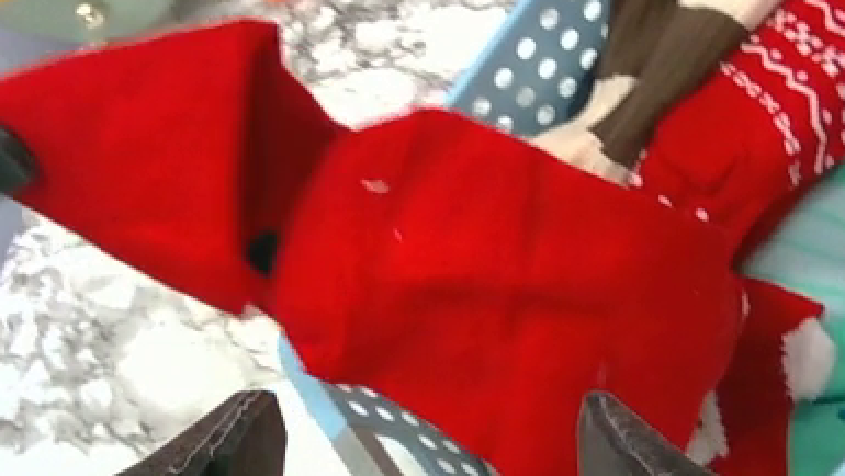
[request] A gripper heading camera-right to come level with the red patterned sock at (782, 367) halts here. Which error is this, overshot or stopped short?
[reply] Stopped short.
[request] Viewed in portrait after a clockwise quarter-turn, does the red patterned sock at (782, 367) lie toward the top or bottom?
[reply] Bottom.
